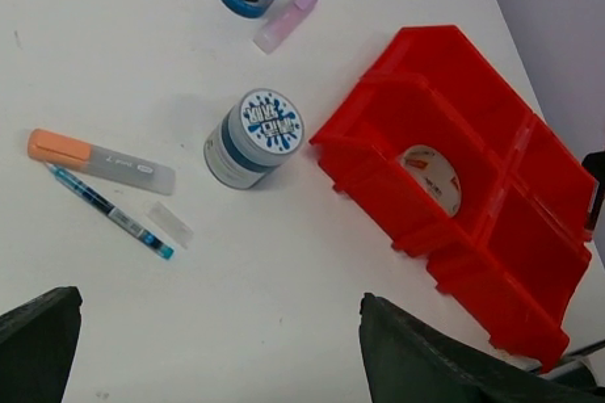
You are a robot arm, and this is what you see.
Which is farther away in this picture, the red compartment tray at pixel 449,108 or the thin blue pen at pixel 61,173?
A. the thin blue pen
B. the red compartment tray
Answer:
B
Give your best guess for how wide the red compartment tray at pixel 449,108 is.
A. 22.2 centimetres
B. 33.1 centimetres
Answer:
B
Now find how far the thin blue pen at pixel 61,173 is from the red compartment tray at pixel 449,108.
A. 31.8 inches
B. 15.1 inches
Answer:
B
